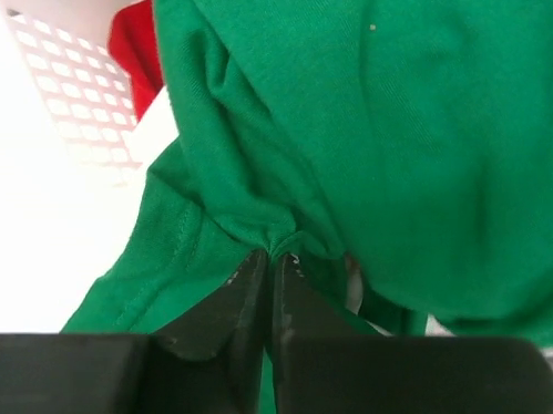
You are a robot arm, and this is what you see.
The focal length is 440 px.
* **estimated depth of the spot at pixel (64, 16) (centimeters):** 21.6
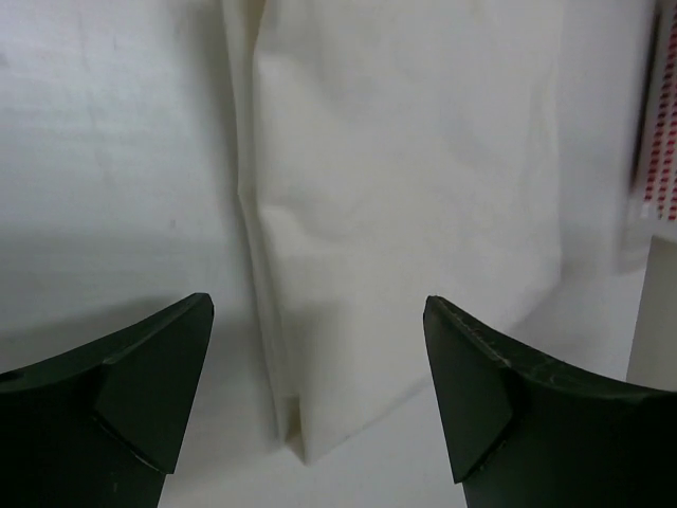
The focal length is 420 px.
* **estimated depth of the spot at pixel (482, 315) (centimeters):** 32.2
